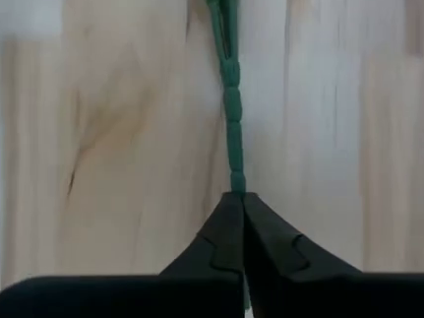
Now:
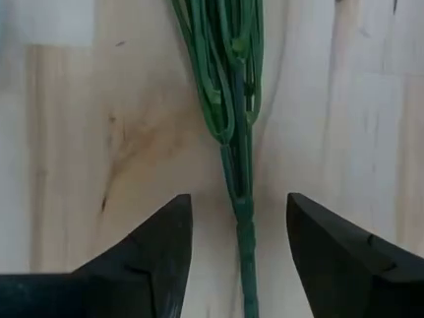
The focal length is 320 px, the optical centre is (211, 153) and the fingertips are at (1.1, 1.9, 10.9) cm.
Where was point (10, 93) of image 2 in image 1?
out of view
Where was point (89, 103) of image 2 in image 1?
[58, 88]
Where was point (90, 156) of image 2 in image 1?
[60, 136]
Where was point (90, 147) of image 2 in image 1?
[60, 128]
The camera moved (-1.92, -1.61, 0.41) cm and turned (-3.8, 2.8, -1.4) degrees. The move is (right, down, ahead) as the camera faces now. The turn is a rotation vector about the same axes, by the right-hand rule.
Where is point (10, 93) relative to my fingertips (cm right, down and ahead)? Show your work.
Match in image 1: out of view, so can't triangulate
Depth by eye ≈ 10.2 cm
Right of the camera = (x - centre x) × depth / focal length = (10 - 211) × 10.2 / 320 = -6.4 cm
Down from the camera = (y - centre y) × depth / focal length = (93 - 153) × 10.2 / 320 = -1.9 cm
Offset = (right, down, depth) - fingertips = (-6.4, -1.9, 10.2) - (1.1, 1.9, 10.9) = (-7.5, -3.8, -0.7) cm
Between the fingers? no
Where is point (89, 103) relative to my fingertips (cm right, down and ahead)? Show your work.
Match in image 1: (58, 88)
Lens distortion: small
Corrected for the turn = (58, 88) rotated by (3.8, -2.8, 1.4) degrees = (38, 60)
Shift in x = 38 - 89 = -51 px
Pixels from centre = 38 - 211 = -173 px
Depth = (focal length × move right - pixels from centre × move ahead) / shift = (320 × (-1.92) - (-173) × 0.41) / (-51) = (-614.4 - (-70.93)) / (-51) = -543.47 / (-51) = 10.7 cm
Right of the camera = (x - centre x) × depth / focal length = (89 - 211) × 10.7 / 320 = -4.1 cm
Down from the camera = (y - centre y) × depth / focal length = (103 - 153) × 10.7 / 320 = -1.7 cm
Offset = (right, down, depth) - fingertips = (-4.1, -1.7, 10.7) - (1.1, 1.9, 10.9) = (-5.2, -3.6, -0.2) cm
Between the fingers? no
